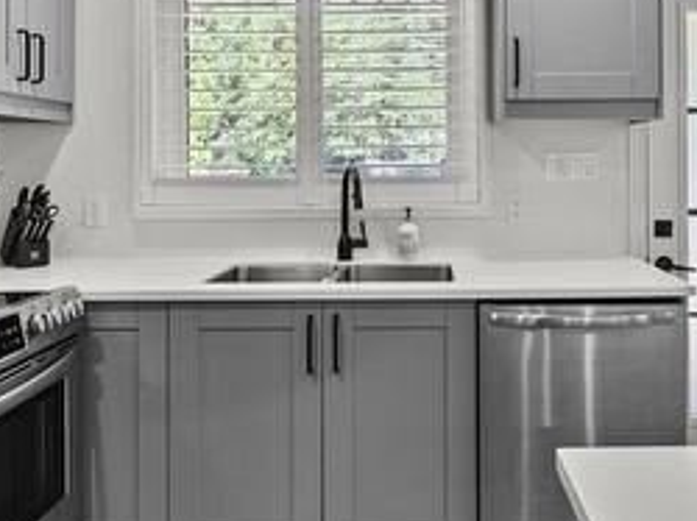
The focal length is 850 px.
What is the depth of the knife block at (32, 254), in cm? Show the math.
Opposite edges: (12, 252), (51, 252)
True size ≈ 12.7 cm
Size in the image = 51 - 12 = 39 px
Distance from the camera = focal length · true size / size in the image = 850 · 12.7 / 39 = 276.8 cm
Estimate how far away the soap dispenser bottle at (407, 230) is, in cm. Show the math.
Opposite edges: (408, 206), (407, 259)
True size ≈ 18.4 cm
Size in the image = √((408 - 407)² + (259 - 206)²) = 53 px
Distance from the camera = focal length · true size / size in the image = 850 · 18.4 / 53 = 295.1 cm
